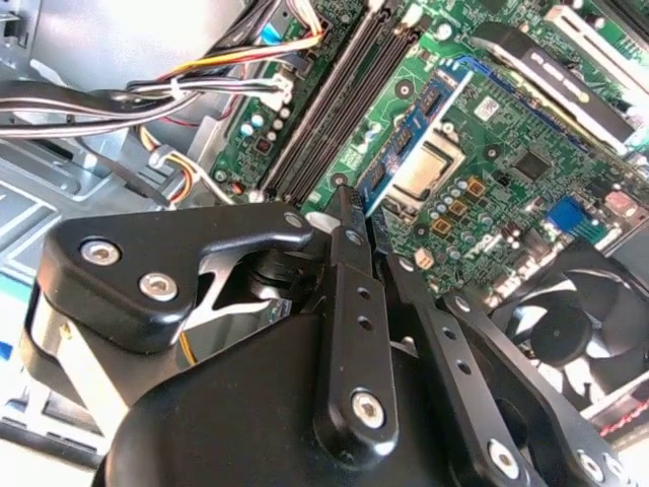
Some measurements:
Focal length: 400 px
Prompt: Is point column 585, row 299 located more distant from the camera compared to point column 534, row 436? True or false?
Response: true

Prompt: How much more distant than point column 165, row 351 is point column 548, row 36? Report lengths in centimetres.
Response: 15.7

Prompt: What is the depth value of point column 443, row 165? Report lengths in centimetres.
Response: 27.4

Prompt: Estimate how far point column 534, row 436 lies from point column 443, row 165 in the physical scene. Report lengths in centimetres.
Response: 20.9

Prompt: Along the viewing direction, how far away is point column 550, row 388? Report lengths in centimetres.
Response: 9.9

